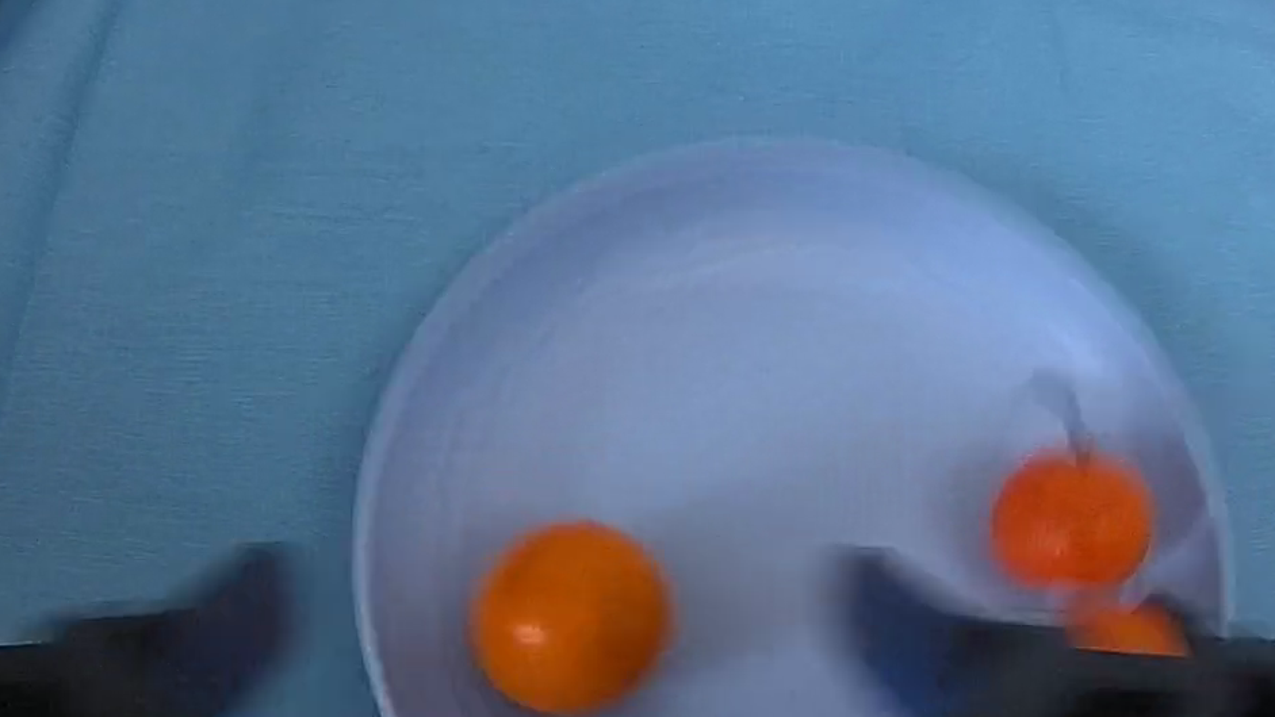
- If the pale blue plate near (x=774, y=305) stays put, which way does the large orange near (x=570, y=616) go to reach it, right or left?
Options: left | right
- right
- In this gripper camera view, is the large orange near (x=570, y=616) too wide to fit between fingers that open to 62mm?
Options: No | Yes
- No
